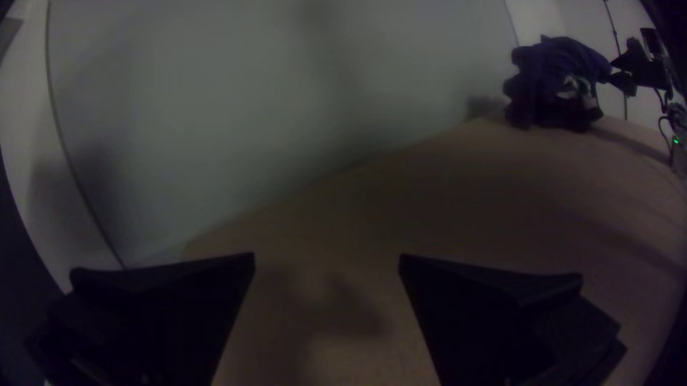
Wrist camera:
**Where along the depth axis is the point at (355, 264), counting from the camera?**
roughly 274 mm

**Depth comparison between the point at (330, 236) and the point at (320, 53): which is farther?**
the point at (320, 53)

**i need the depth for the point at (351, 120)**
roughly 685 mm

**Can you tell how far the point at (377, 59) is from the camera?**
roughly 638 mm

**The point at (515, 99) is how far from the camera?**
roughly 482 mm

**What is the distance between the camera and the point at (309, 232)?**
roughly 369 mm

